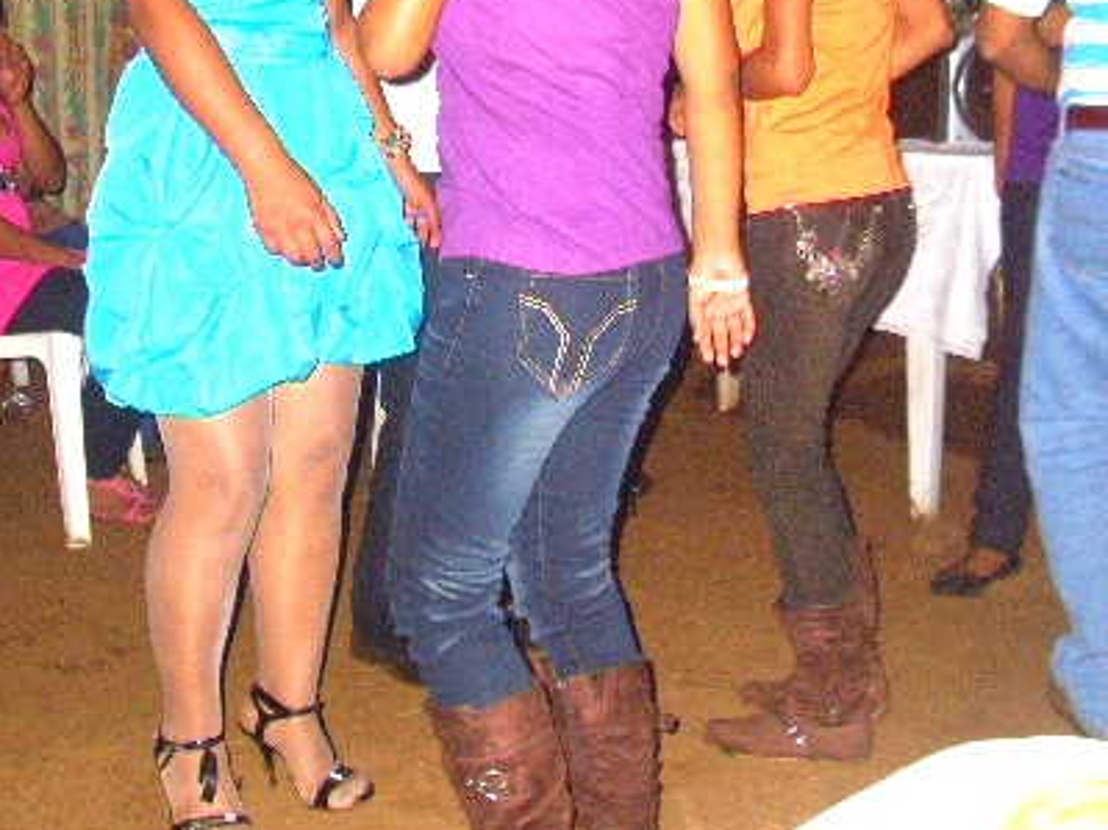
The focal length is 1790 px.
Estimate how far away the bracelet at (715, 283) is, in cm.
201.0
